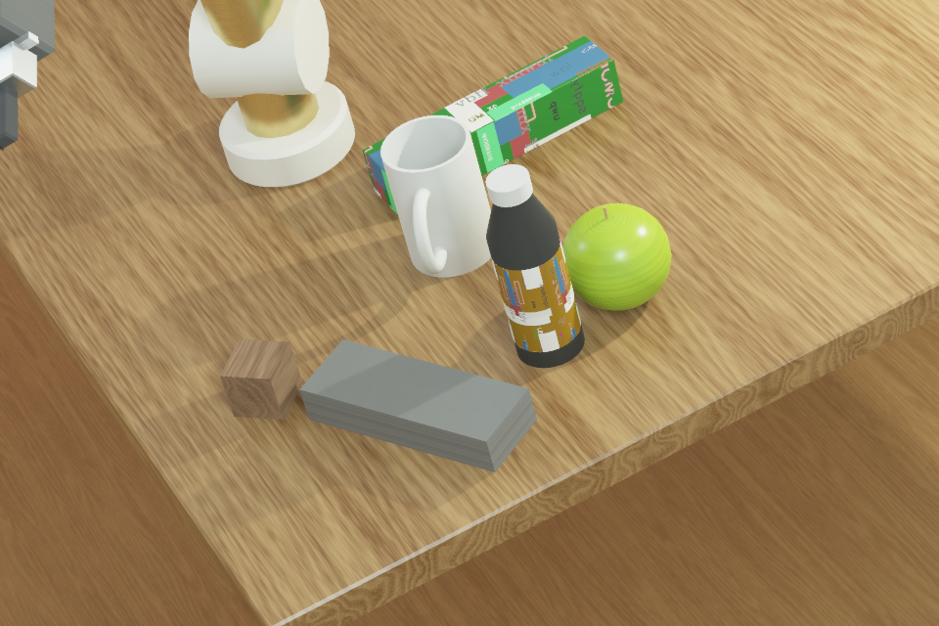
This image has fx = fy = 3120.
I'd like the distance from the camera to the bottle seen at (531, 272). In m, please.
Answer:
2.14 metres
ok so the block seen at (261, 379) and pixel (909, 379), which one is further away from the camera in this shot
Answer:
Pixel (909, 379)
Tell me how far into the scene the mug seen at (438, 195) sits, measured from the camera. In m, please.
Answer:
2.25 metres
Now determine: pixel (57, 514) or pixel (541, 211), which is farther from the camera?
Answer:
Pixel (57, 514)
